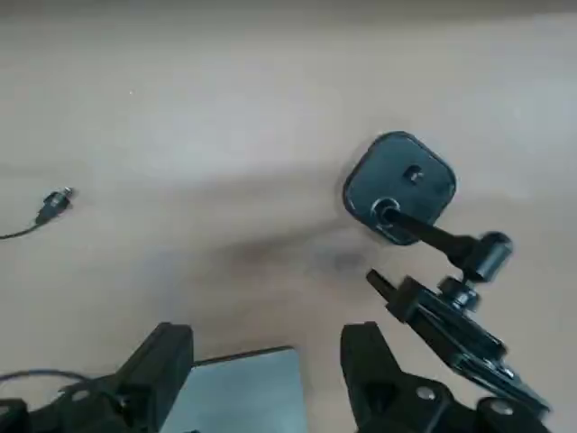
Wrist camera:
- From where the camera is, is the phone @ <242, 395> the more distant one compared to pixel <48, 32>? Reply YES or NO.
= YES
